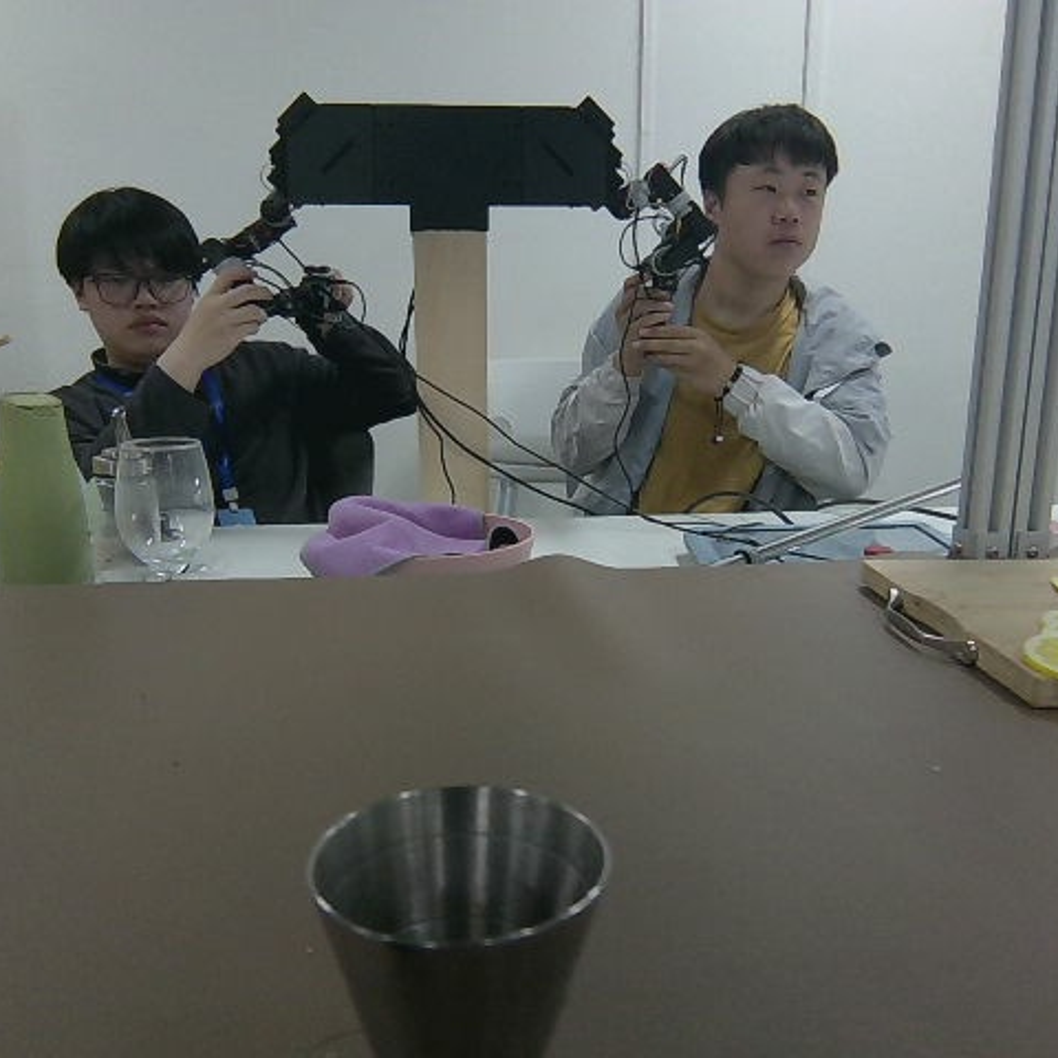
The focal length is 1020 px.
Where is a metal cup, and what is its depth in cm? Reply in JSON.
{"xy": [455, 891], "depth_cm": 17.8}
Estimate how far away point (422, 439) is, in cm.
134.7
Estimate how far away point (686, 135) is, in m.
2.581
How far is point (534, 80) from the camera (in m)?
2.517
